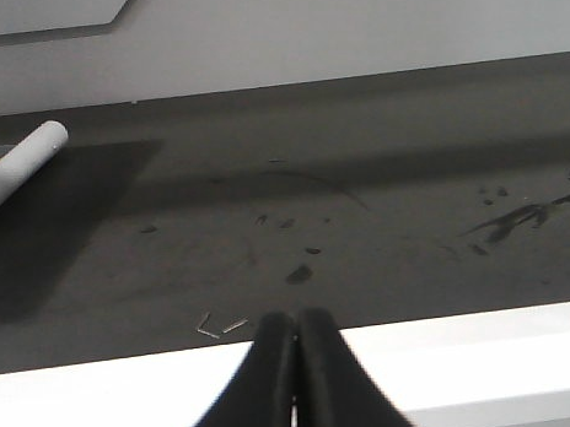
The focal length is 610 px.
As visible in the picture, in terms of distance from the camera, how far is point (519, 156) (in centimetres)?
61.2

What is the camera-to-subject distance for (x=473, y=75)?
0.933 metres

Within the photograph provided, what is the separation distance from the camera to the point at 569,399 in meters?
0.302

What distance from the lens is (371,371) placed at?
315 millimetres

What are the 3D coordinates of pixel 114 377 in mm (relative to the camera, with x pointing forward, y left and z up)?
(329, 92, -89)

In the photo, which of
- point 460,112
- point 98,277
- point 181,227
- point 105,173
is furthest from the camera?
point 460,112

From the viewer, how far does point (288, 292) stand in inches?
16.72

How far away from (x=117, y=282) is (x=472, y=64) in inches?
30.04

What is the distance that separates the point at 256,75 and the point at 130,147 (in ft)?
1.011

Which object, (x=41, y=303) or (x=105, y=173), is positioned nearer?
(x=41, y=303)

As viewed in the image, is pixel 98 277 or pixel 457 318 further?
pixel 98 277

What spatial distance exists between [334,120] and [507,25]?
1.332 ft

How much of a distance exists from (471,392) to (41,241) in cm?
39.8

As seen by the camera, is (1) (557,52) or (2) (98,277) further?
(1) (557,52)

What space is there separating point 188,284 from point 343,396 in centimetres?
37.5

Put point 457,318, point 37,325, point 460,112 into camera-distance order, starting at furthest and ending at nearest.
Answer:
1. point 460,112
2. point 37,325
3. point 457,318

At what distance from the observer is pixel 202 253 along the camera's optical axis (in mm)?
490

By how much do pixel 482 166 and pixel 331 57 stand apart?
464 mm

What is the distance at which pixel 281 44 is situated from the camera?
3.218 ft

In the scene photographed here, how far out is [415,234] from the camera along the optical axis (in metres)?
0.482

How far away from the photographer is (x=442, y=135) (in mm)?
696

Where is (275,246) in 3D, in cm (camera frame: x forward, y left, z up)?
(49.0, 0.7, -2.7)

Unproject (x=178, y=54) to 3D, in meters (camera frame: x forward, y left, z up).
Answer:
(0.978, 0.173, 0.260)
